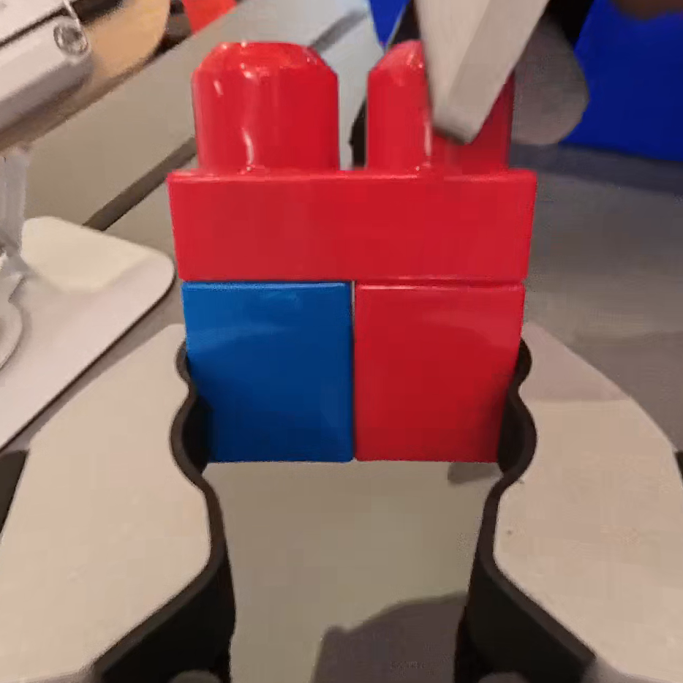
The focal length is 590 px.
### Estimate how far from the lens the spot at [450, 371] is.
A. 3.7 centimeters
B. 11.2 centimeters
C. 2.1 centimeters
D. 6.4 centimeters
B

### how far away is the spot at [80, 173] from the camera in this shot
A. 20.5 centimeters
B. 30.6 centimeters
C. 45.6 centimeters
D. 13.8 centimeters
C

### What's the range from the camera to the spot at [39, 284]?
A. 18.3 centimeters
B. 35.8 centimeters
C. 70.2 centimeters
B

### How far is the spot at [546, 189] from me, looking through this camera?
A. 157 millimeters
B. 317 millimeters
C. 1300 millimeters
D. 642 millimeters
B

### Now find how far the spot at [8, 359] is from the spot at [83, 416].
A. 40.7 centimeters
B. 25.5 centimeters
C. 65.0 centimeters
B

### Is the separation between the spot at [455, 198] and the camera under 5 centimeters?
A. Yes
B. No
B

